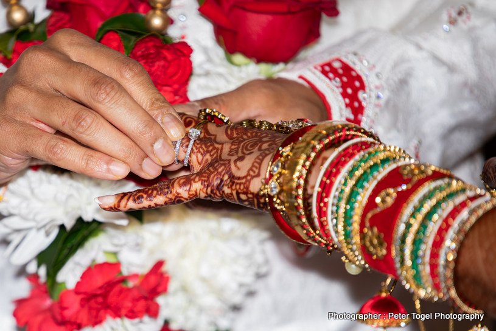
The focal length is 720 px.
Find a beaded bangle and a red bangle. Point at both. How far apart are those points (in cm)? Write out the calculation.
Beaded bangle: at (303, 168), depth ≈ 38.3 cm
Red bangle: at (390, 215), depth ≈ 36.0 cm
Offset in the image plane ≈ 4.8 cm
Depth offset = 38.3 - 36.0 = 2.3 cm
Straight-line distance = √(offset in the image plane² + depth offset²) = √(4.8² + 2.3²) = 5.3 cm
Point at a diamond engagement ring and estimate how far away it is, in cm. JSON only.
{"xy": [192, 139], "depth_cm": 44.9}
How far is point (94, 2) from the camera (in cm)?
50.6
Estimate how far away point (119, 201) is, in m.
0.425
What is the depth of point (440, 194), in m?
0.352
